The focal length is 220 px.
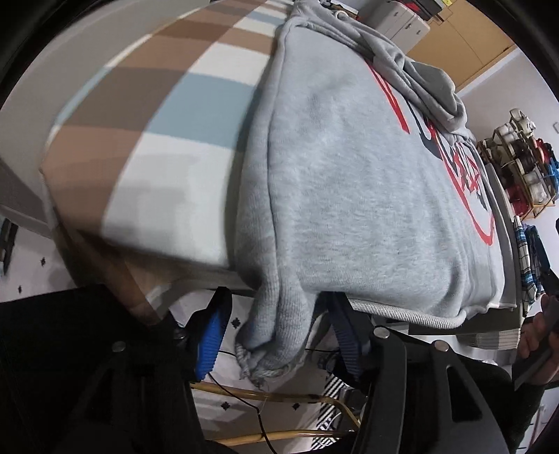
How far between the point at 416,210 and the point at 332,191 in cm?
8.6

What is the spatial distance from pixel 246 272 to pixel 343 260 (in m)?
0.047

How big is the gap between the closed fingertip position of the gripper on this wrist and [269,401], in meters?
0.551

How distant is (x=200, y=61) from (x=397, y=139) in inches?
7.17

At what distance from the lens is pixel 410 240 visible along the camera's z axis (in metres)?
0.128

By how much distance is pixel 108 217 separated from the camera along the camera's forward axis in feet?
0.226

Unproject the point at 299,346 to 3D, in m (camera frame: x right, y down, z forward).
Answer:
(0.009, 0.046, 0.085)

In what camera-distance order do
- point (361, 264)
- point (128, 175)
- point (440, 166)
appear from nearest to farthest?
point (128, 175) → point (361, 264) → point (440, 166)

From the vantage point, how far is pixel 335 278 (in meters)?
0.098

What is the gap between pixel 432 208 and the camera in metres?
0.155

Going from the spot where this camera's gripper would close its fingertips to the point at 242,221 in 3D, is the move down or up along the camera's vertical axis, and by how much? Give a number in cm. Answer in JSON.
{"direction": "up", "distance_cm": 4.2}

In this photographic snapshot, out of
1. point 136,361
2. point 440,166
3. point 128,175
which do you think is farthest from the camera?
point 440,166

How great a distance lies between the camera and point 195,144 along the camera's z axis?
9.3 cm

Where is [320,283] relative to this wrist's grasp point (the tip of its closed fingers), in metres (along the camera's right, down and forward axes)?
(0.019, -0.015, -0.035)

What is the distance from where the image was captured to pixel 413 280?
120 mm

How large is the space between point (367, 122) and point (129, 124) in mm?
171

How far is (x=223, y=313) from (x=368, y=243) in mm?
84

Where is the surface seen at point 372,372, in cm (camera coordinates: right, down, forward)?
(3.3, 4.6, 6.0)

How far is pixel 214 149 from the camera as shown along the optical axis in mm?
96

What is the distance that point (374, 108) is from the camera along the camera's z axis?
167 millimetres

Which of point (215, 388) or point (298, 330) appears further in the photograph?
point (215, 388)

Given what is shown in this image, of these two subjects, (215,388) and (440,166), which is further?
(215,388)

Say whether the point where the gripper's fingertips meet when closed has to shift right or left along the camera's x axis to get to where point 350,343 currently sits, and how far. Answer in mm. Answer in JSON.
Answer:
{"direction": "right", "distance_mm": 29}

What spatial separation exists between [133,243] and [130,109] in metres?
0.079

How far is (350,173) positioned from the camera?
0.394ft

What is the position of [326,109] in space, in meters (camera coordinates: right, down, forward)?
(0.034, -0.092, 0.131)
